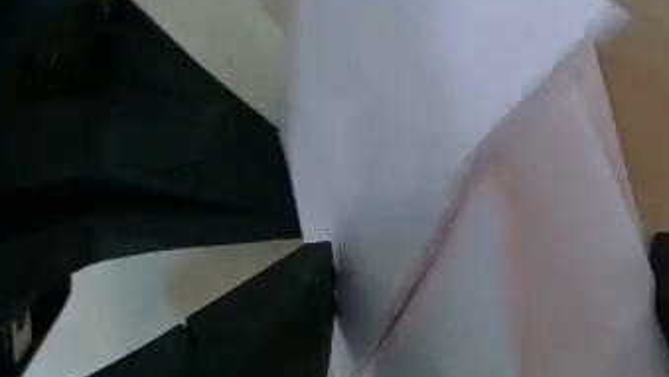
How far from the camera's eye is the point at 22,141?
0.13 m

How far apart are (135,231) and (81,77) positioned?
0.03 metres

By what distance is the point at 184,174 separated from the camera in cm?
13.6

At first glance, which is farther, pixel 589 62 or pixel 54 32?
pixel 54 32

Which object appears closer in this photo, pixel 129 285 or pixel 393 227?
pixel 393 227

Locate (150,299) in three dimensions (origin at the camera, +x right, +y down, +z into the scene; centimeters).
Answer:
(-4.5, 2.7, 17.0)

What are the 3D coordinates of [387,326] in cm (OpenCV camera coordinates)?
(0.9, 2.3, 10.9)

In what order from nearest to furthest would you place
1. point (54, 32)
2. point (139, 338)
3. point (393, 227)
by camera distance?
point (393, 227) → point (54, 32) → point (139, 338)

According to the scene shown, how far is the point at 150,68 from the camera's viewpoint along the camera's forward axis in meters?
0.14

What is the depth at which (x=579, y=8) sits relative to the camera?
8.6 centimetres

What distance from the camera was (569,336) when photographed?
8.9 cm

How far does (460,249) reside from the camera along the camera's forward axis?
0.10 meters

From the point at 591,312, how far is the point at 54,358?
0.551ft

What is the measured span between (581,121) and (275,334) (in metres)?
0.05

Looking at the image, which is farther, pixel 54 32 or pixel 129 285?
pixel 129 285

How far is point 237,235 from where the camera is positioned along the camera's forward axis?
139 mm

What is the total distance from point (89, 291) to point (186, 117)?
0.261ft

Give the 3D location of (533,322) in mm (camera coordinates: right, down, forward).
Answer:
(29, 20, 91)

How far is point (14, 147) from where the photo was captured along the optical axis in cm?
13.1

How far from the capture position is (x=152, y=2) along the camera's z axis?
0.564 feet

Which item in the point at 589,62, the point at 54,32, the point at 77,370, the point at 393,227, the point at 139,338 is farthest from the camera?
the point at 77,370

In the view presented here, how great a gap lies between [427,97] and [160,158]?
0.194 ft

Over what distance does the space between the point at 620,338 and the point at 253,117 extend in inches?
3.34
